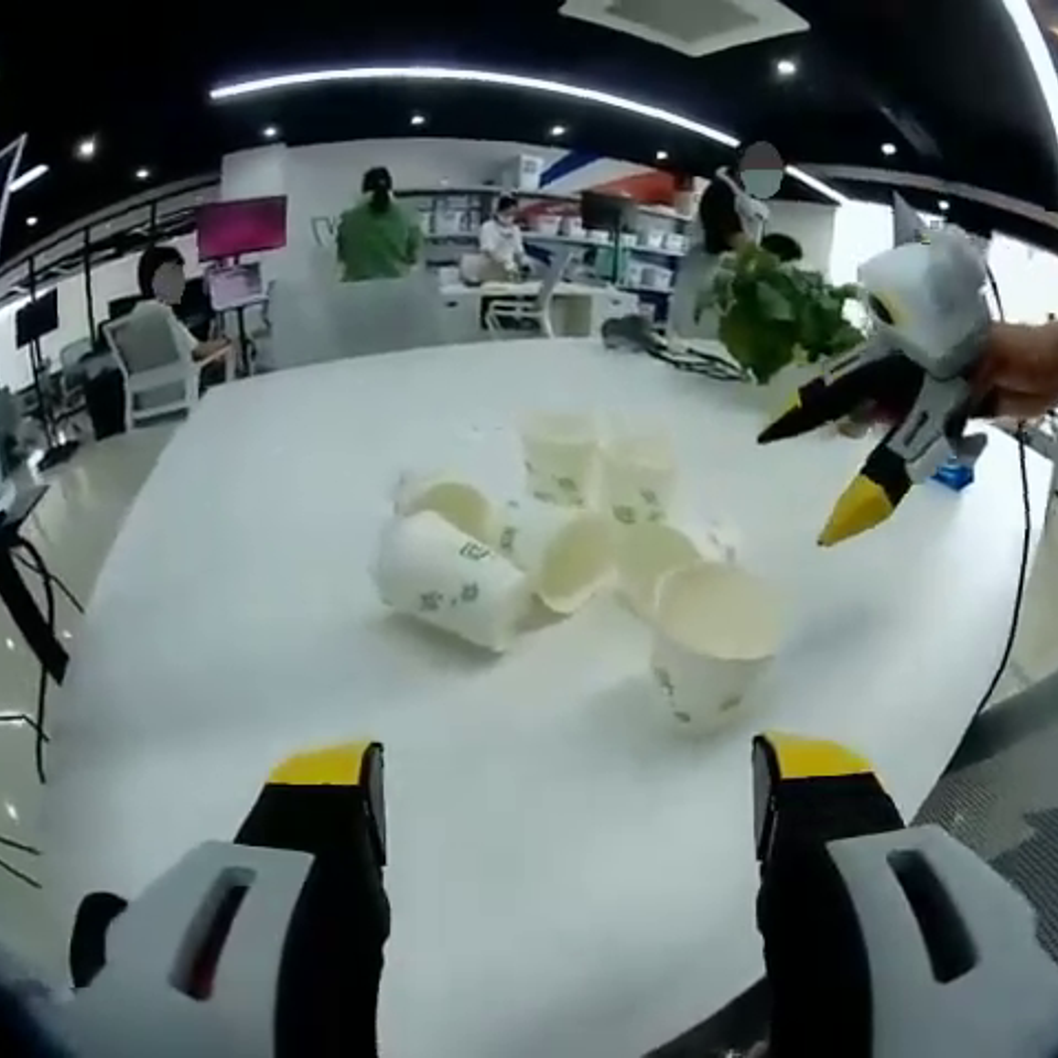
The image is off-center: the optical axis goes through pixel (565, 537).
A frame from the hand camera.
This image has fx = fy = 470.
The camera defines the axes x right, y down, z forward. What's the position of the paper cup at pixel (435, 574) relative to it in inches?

-3.0, 1.1, 10.6

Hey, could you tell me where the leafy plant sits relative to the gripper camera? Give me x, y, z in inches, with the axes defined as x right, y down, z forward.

14.3, -14.5, 26.3

